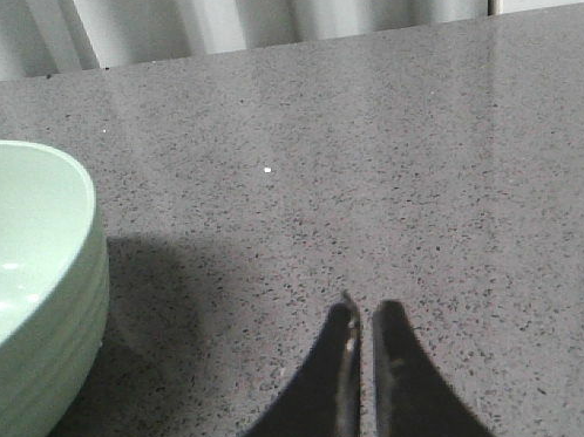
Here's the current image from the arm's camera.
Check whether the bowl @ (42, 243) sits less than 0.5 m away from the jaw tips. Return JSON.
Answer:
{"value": true}
